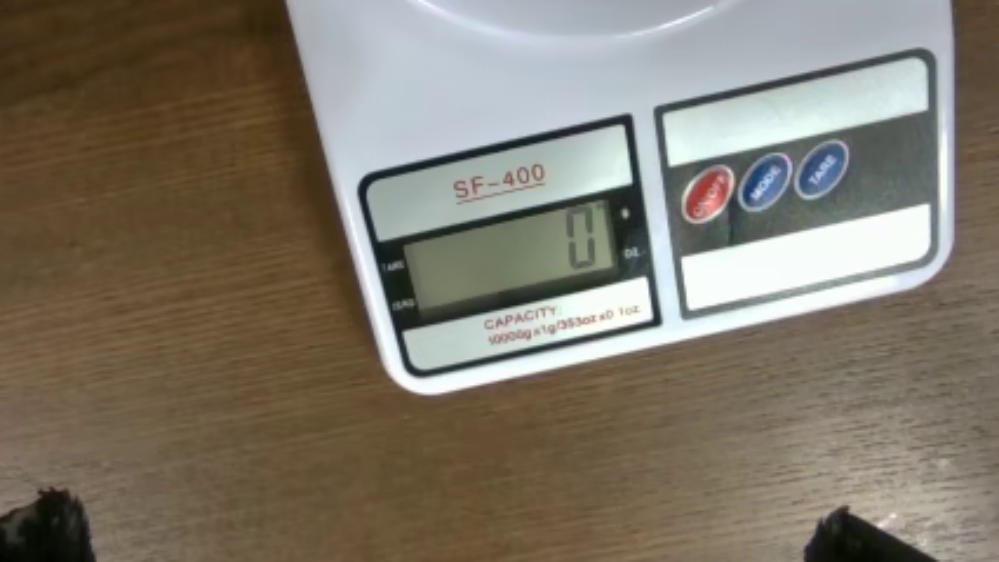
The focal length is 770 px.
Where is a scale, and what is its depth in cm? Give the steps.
Location: (626, 41)
Edges: (317, 124), (949, 109)
Size in the image = √((949 - 317)² + (124 - 109)²) = 632 px
Actual size ≈ 15.4 cm
Distance from the camera = focal length × actual size / size in the image = 770 × 15.4 / 632 = 18.8 cm
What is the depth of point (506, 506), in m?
0.228
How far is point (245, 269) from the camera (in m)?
0.213
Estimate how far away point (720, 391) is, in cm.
22.1
